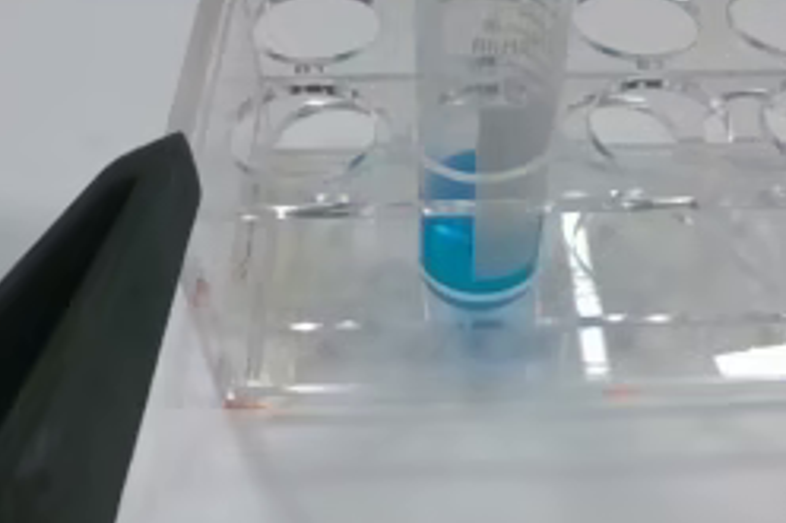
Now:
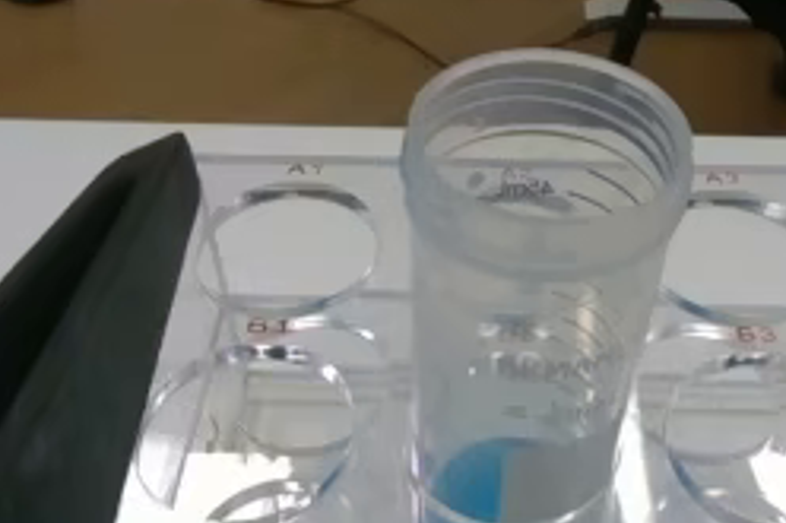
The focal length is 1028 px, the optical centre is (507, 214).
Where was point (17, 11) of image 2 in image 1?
out of view
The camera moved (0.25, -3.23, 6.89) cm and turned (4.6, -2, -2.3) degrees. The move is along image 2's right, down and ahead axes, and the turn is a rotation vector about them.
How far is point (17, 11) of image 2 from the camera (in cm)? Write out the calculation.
In image 1: out of view, so can't triangulate
Depth by eye ≈ 162.4 cm
